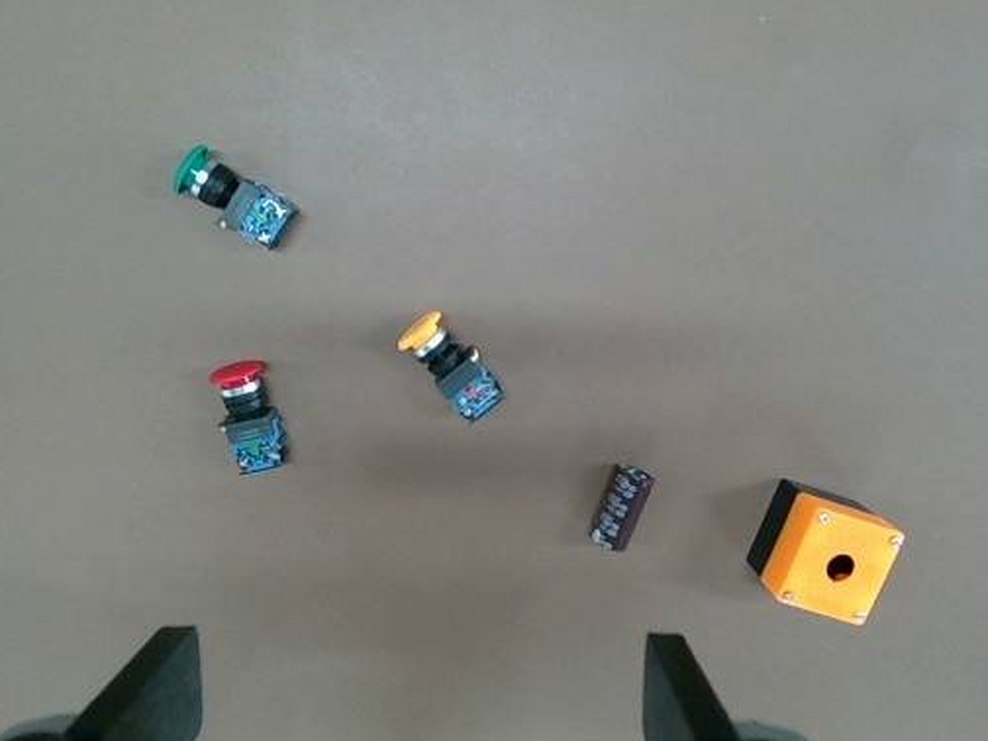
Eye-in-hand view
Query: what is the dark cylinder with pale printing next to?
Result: it's to the left of the orange and black box.
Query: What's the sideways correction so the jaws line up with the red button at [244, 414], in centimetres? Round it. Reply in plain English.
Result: 16 cm left, more or less.
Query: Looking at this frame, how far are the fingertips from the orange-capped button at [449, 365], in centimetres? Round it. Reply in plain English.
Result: roughly 39 cm
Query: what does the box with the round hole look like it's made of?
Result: it looks like it's made of plastic, with metal screws in the corners.
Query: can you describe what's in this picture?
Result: three push-button switches with green, red and yellow-orange caps, a dark cylindrical component and an orange and black box with a hole lie on a plain grey-brown surface, with two dark gripper fingers at the bottom edge.
